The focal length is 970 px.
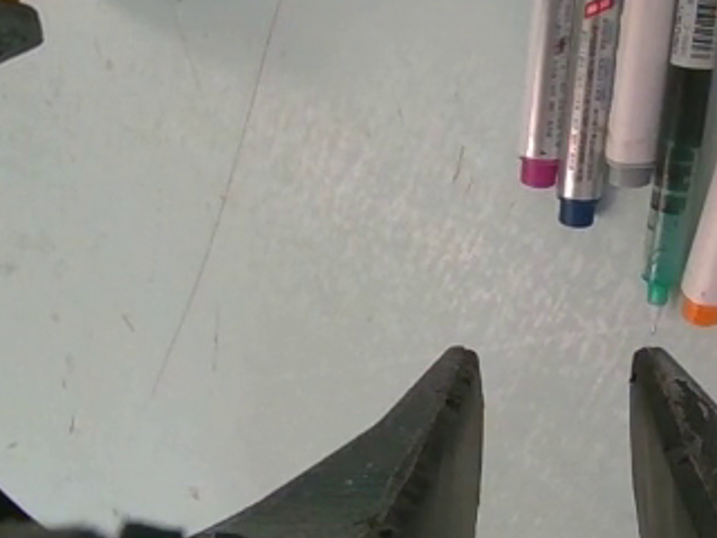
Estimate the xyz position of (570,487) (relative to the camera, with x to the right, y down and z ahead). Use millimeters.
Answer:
(58, 60, 261)

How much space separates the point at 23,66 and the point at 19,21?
55 millimetres

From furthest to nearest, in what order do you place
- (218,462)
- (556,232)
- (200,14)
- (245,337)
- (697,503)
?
(218,462) → (245,337) → (200,14) → (556,232) → (697,503)

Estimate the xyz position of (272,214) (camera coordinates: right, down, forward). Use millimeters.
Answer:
(-24, -16, 296)

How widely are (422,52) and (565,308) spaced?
0.076 meters

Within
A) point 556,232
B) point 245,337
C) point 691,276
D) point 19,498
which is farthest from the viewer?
point 19,498

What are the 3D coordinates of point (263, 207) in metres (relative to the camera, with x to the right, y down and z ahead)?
(-0.027, -0.018, 0.297)

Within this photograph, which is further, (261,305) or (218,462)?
(218,462)

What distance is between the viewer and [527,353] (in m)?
0.257

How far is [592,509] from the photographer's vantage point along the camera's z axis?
0.847 ft

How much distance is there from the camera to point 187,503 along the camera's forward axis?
356 millimetres

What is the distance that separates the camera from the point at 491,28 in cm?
23.7

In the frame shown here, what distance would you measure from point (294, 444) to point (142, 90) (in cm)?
11.9

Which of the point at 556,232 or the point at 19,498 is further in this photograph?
the point at 19,498

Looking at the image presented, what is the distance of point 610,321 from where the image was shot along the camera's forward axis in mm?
239

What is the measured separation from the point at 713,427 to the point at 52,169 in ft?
0.937

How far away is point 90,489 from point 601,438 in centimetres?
21.3

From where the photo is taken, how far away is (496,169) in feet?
0.810

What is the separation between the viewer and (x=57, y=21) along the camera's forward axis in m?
0.325

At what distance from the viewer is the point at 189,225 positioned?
0.317m

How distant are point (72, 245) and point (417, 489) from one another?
28.1 centimetres

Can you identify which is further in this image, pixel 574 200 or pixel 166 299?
pixel 166 299

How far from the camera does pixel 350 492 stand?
0.303ft
